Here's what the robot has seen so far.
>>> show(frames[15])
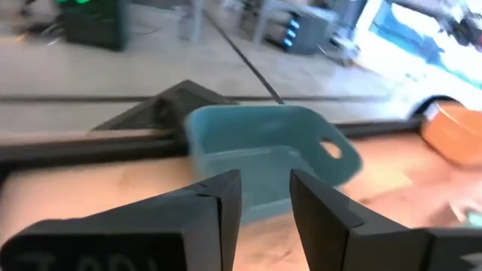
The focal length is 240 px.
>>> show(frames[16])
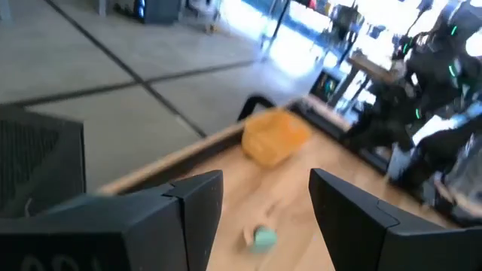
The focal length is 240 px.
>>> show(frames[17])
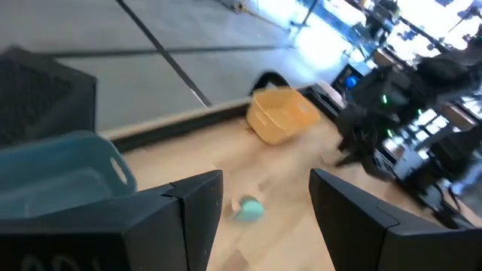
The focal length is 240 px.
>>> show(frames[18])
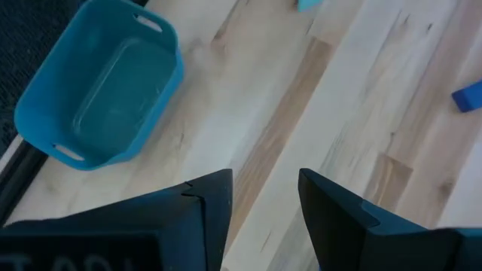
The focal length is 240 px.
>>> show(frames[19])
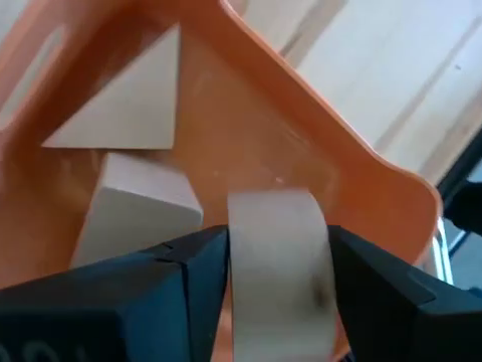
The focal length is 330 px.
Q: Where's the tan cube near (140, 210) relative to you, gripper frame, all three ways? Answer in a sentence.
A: To bring the fingertips to the tan cube near (140, 210), the gripper must move 0.043 m left, 0.013 m up and 0.005 m back.
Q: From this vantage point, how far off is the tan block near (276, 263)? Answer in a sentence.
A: Relative to the camera, the tan block near (276, 263) sits at a depth of 0.093 m.
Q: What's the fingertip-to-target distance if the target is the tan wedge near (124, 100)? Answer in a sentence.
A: The tan wedge near (124, 100) sits 0.084 m from the gripper's fingertips.
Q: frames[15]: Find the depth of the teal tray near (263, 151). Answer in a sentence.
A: The teal tray near (263, 151) sits 0.291 m from the camera.
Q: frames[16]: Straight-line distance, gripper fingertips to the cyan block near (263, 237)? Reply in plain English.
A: Distance from the fingertips to the cyan block near (263, 237): 0.265 m.
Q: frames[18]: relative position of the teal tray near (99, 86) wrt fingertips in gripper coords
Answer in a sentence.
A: In the end effector's own frame, reaching the teal tray near (99, 86) takes a move of 0.176 m left, 0.017 m up and 0.183 m forward.
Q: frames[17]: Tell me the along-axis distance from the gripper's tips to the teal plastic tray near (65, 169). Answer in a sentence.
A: Along the tool axis, the teal plastic tray near (65, 169) sits beyond the tool tip by 0.156 m.
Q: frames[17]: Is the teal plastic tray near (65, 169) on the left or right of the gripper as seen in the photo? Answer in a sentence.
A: Horizontally, the teal plastic tray near (65, 169) is offset from the gripper to the left.
